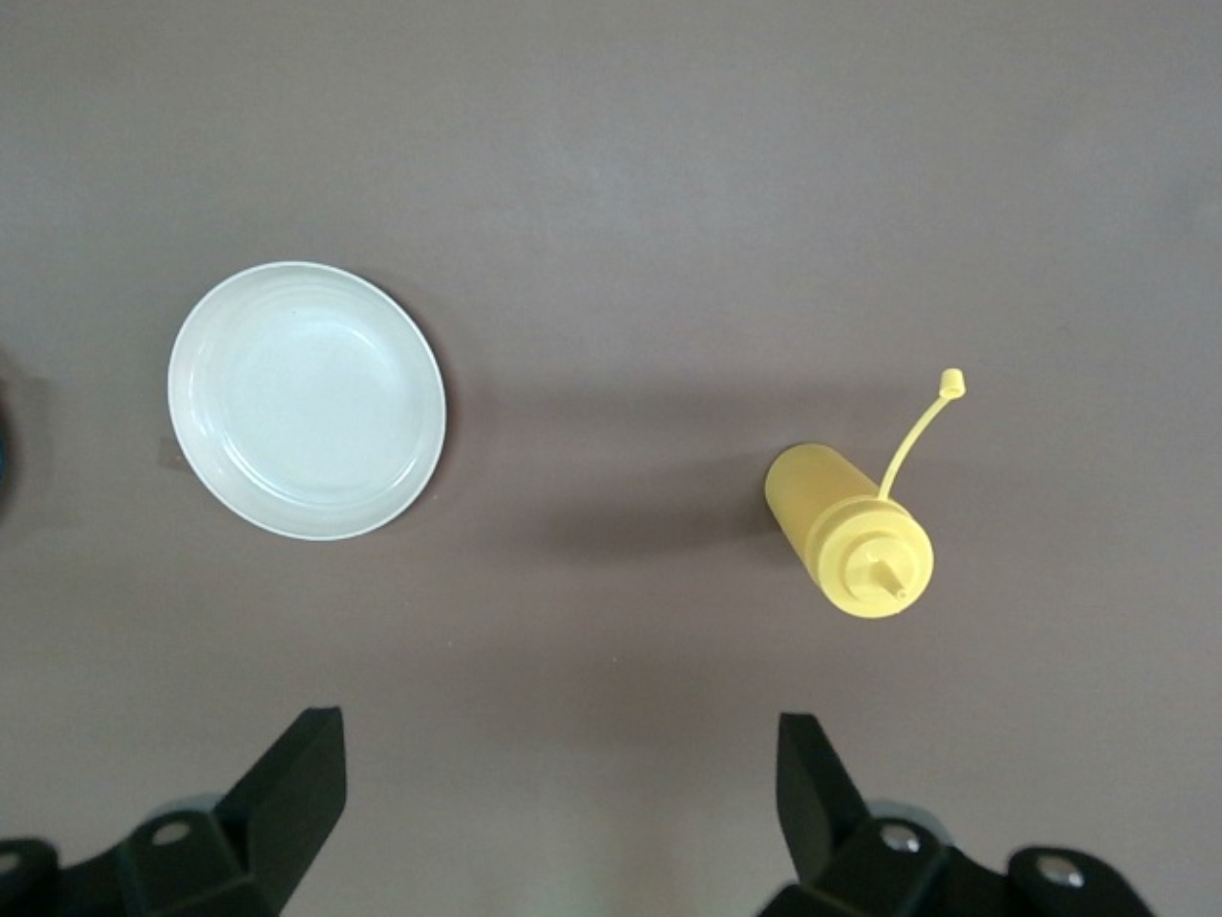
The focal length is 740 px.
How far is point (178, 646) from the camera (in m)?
0.593
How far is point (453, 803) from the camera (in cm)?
62.2
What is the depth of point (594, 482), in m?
0.551
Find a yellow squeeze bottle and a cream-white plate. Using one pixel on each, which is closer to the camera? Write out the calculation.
Yellow squeeze bottle: pixel (860, 543), depth ≈ 38.2 cm
Cream-white plate: pixel (308, 396), depth ≈ 53.5 cm
Comparison: 38.2 < 53.5
Answer: yellow squeeze bottle
